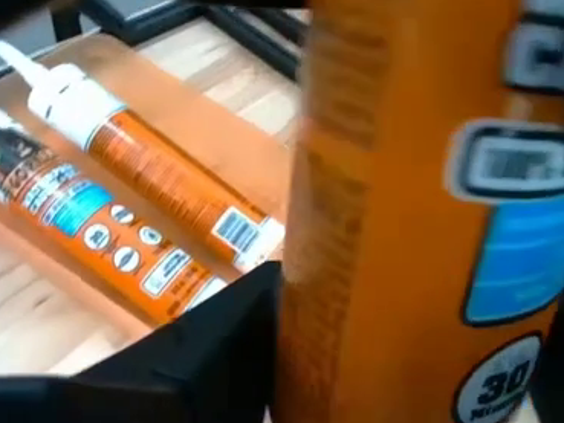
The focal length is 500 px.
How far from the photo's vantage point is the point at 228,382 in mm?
74

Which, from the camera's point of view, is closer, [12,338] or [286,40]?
[12,338]

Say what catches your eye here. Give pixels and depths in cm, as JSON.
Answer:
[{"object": "orange sealant tube", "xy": [404, 180], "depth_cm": 5.7}]

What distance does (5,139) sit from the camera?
0.368m

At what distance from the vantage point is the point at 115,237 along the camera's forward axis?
0.361m

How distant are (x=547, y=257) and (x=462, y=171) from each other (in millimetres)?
19

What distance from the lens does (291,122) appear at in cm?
54.6

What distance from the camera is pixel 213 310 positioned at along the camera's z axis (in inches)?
3.27

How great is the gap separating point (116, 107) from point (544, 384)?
15.48 inches

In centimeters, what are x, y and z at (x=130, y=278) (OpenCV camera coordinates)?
(-10.0, 4.5, 35.4)

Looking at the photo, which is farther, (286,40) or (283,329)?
(286,40)

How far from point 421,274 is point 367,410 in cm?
2.4

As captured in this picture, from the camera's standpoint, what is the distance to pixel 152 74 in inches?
18.05

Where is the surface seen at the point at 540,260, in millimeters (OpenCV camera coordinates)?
(34, 7, 62)

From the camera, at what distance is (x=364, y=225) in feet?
0.202

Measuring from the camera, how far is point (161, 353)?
0.070m

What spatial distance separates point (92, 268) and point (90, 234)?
0.023 metres

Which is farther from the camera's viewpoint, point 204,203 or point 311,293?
point 204,203
